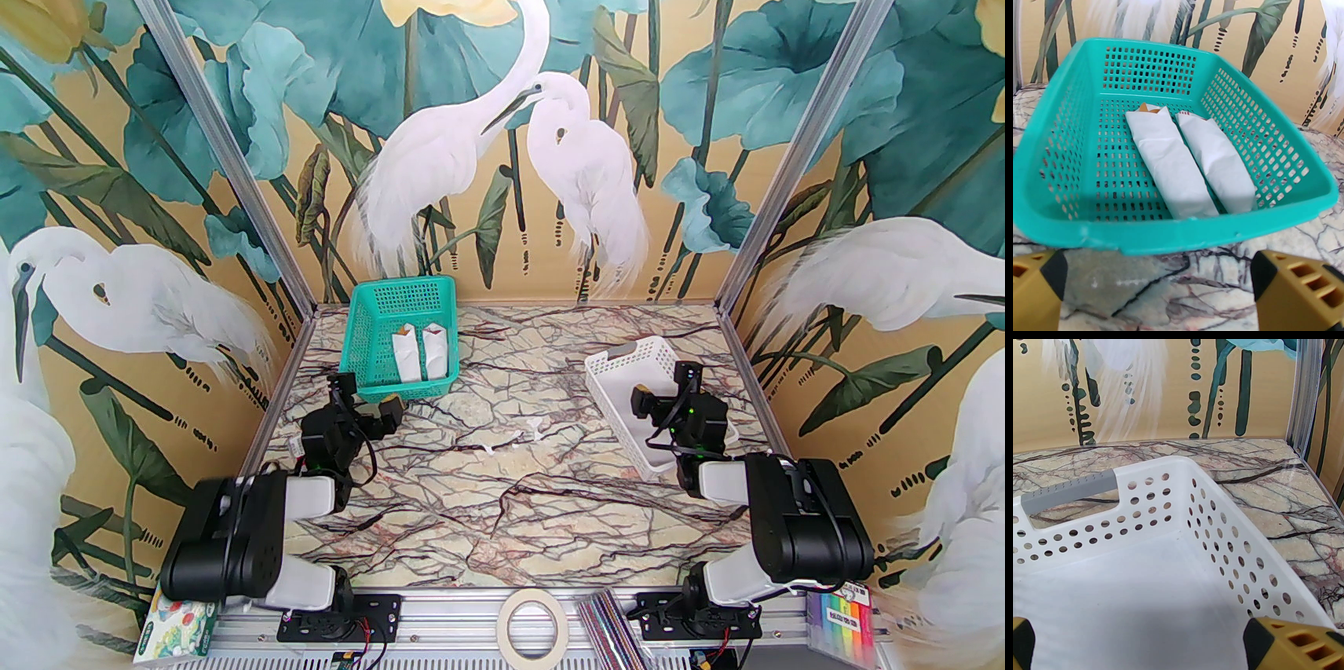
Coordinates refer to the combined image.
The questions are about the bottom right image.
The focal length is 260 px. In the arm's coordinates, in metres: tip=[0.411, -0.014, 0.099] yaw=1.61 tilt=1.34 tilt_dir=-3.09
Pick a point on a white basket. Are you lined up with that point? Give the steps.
White basket: pixel (1071, 490)
Going straight down, the gripper lands at: (1154, 662)
Gap right in the picture ≈ -0.059 m
Gap up in the picture ≈ 0.113 m
Picture right, in the arm's axes = (cos(yaw), sin(yaw)) = (cos(1.61), sin(1.61)) = (-0.039, 0.999)
Picture up, in the arm's axes = (-sin(yaw), cos(yaw)) = (-0.999, -0.039)
Move = gap right × picture right + gap up × picture up = -0.059 × (-0.039, 0.999) + 0.113 × (-0.999, -0.039) = (-0.111, -0.063) m
New position = tip + move = (0.411, -0.014) + (-0.111, -0.063) = (0.300, -0.077) m
Distance to move = √((-0.111)² + (-0.063)²) = 0.128 m
Lined up (within 0.02 m)? 0.128 ≥ 0.02, so no
